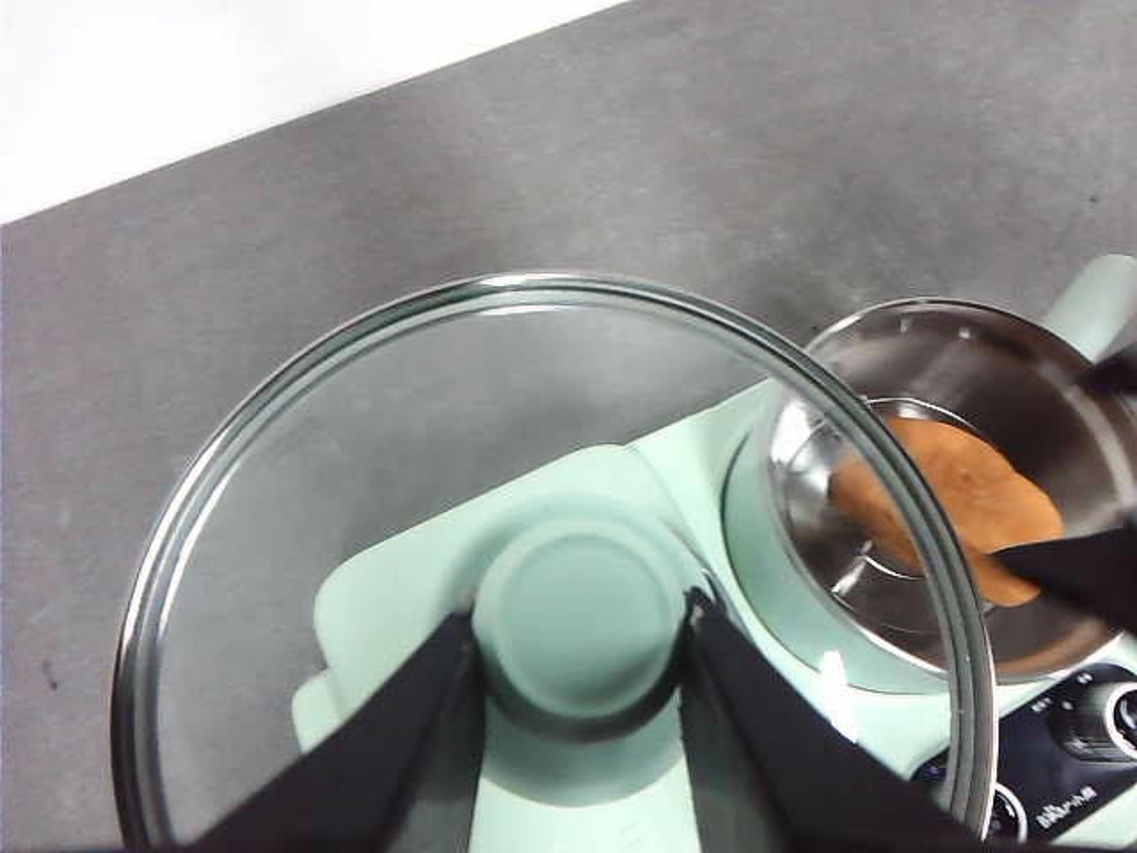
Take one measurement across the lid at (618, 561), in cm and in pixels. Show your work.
Physical size ~ 15.7 cm
Endpoints: (143, 561), (962, 561)
Size in the image = 962 - 143 = 819 px
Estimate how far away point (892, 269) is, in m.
0.51
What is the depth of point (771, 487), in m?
0.32
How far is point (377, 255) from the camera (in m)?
0.51
